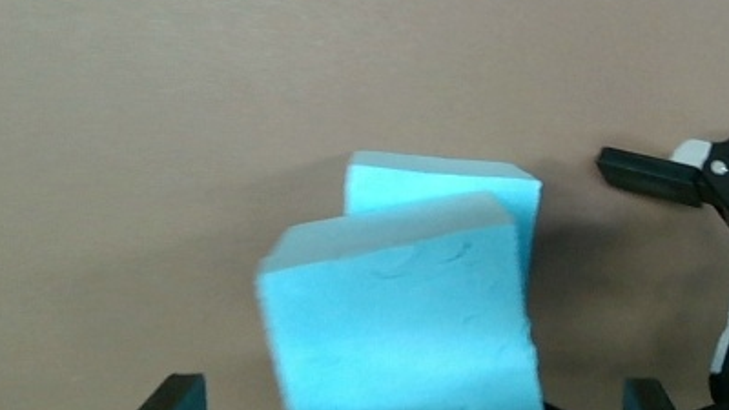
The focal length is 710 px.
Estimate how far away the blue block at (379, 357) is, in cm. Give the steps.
True span ≈ 5.7 cm
Edges: (280, 380), (527, 324)
Span in pixels = √((527 - 280)² + (380 - 324)²) = 253 px
Distance = focal length · true span / span in pixels = 710 · 5.7 / 253 = 16.0 cm
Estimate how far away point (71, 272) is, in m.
0.266
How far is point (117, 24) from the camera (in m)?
0.263
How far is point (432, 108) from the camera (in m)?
0.275
